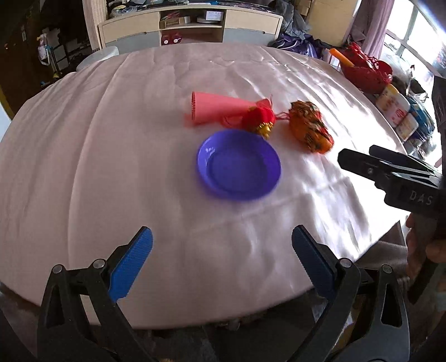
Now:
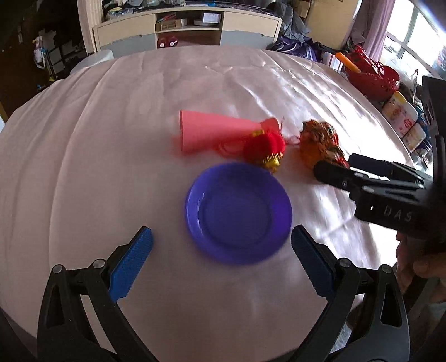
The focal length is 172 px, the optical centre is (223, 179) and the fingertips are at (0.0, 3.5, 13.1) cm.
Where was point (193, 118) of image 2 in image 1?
[203, 97]
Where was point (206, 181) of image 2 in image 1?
[213, 142]
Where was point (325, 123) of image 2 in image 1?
[309, 103]
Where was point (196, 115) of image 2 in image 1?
[206, 95]
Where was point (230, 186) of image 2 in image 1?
[231, 147]
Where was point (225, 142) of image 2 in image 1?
[228, 116]
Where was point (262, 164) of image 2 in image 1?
[256, 131]
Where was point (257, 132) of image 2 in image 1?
[253, 108]
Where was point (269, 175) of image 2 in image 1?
[263, 140]
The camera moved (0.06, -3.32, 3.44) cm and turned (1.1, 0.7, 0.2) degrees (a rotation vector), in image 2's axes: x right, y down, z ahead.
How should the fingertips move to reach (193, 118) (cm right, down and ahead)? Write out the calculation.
In image 1: (203, 97)
Lens distortion: too large to triangulate
Depth by eye ≈ 12.8 cm
Right of the camera ≈ -2.4 cm
Down from the camera ≈ -4.8 cm
From the fingertips = (right, down, depth) - fingertips = (-2.4, -4.8, 12.8) - (0.0, 3.5, 13.1) = (-2.4, -8.3, -0.3) cm
Is that point where the fingertips would close? no
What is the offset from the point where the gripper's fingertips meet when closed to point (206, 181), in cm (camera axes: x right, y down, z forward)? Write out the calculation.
In image 1: (213, 142)
Lens distortion: small
With the camera's turn undone = (213, 142) rotated by (-1.1, -0.7, -0.2) degrees = (211, 145)
Shift in y = 145 - 181 = -36 px
Pixels from centre = 145 - 179 = -34 px
Depth = (focal length * move down - pixels from centre * move ahead) / shift = (172 * (-3.32) - (-34) * 3.44) / (-36) = (-571.04 - (-116.96)) / (-36) = -454.08 / (-36) = 12.6 cm
Right of the camera = (x - centre x) * depth / focal length = (206 - 223) * 12.6 / 172 = -1.2 cm
Down from the camera = (y - centre y) * depth / focal length = (181 - 179) * 12.6 / 172 = 0.1 cm
From the fingertips = (right, down, depth) - fingertips = (-1.2, 0.1, 12.6) - (0.0, 3.5, 13.1) = (-1.2, -3.4, -0.5) cm
Is that point where the fingertips would close? no
